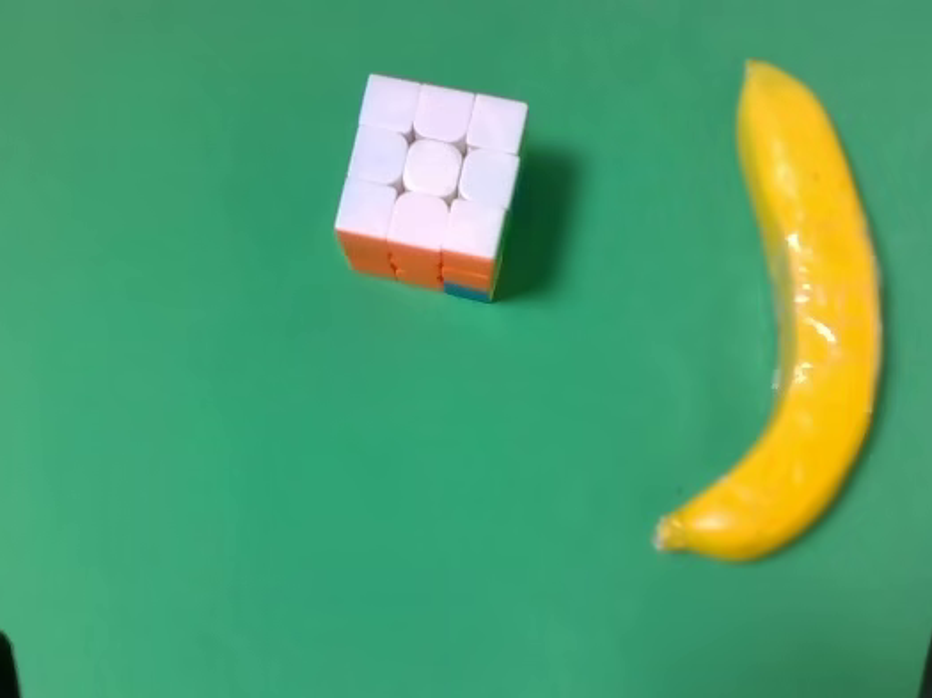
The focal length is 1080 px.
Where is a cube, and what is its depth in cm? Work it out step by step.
Position in the image: (437, 150)
Endpoints: (410, 284), (449, 89)
Size in pixels = √((449 − 410)² + (284 − 89)²) = 199 px
Physical size ≈ 7.3 cm
Depth = focal length × physical size / size in pixels = 1080 × 7.3 / 199 = 39.6 cm
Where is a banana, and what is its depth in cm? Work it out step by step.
Position in the image: (789, 478)
Endpoints: (747, 558), (831, 126)
Size in pixels = √((831 − 747)² + (558 − 126)²) = 440 px
Physical size ≈ 15.9 cm
Depth = focal length × physical size / size in pixels = 1080 × 15.9 / 440 = 39.0 cm
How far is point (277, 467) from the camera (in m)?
0.41
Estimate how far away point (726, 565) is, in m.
0.40
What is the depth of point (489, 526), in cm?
40.5
